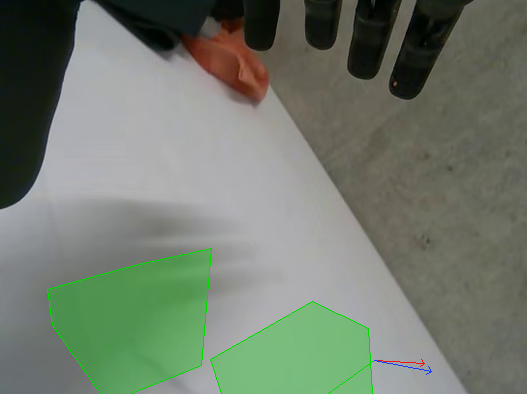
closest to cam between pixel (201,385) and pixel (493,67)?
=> Pixel (201,385).
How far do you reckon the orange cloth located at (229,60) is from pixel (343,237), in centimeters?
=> 29.4 centimeters.
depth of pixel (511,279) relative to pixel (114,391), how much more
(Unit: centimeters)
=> 37.8 centimeters.
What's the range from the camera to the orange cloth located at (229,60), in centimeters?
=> 50.5 centimeters.
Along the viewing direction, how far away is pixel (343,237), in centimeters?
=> 55.5 centimeters.
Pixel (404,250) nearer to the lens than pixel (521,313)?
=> Nope.
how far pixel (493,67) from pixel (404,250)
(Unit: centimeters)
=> 31.2 centimeters.
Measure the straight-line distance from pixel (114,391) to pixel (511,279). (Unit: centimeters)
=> 56.5 centimeters.
